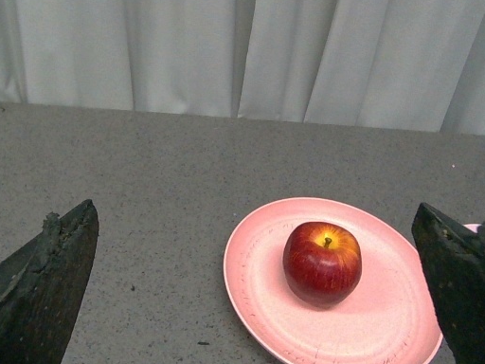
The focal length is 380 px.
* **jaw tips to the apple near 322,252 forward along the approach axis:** 18.3 cm
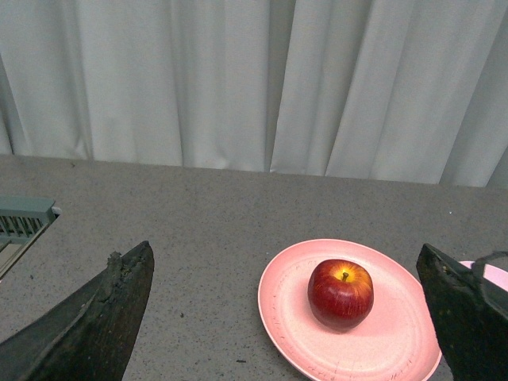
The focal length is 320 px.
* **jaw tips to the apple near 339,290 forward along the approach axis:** 17.8 cm
